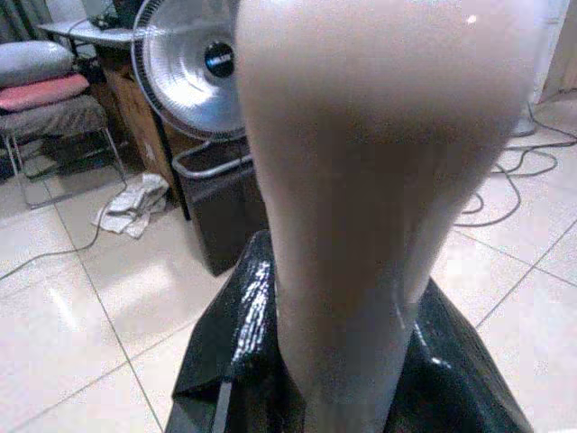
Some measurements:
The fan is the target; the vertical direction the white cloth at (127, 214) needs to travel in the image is up.
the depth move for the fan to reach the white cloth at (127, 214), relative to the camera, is farther
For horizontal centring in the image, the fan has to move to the right.
